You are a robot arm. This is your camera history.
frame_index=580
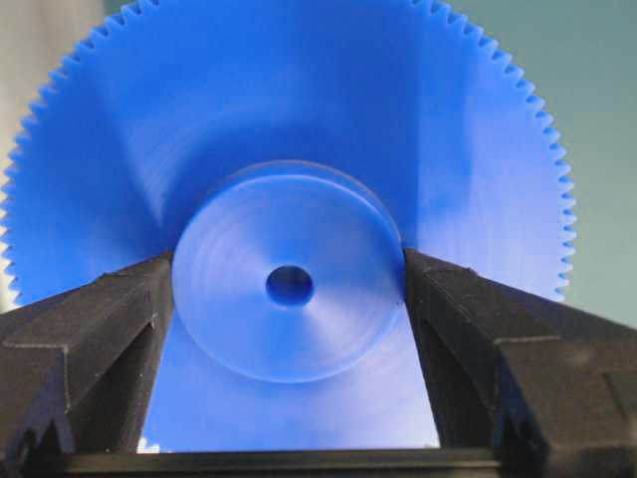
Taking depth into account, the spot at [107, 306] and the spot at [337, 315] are 6.5 cm apart.
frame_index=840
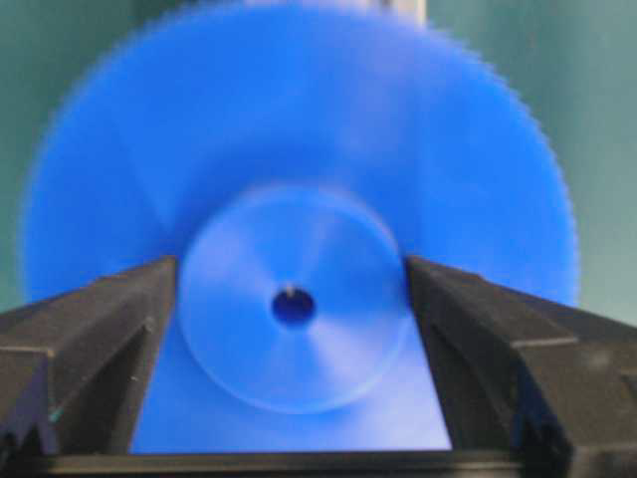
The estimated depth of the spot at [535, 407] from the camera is 8.9 cm.
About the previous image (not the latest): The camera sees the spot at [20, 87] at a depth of 25.0 cm.
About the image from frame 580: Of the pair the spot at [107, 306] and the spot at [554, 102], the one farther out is the spot at [554, 102].
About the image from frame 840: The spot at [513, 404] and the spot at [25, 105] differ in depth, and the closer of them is the spot at [513, 404].
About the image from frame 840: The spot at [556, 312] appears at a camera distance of 11.1 cm.
